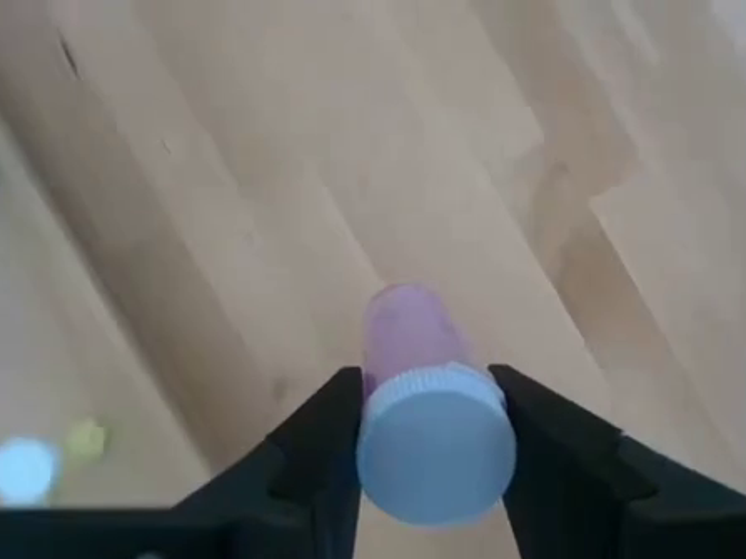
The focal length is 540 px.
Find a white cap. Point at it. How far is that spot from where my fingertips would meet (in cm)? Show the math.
Where the fingertips would meet: at (425, 389), depth ≈ 10.9 cm
White cap: at (434, 453), depth ≈ 8.4 cm
Ahead = object depth - fingertip depth = 8.4 - 10.9 = -2.5 cm
Right of the fingertips ≈ -0.1 cm
Down from the fingertips ≈ 0.6 cm
Straight-line distance = √(ahead² + right² + down²) = √((-2.5)² + (-0.1)² + 0.6²) = 2.6 cm
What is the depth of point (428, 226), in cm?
34.5
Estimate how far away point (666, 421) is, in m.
0.353
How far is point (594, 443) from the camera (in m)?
0.071
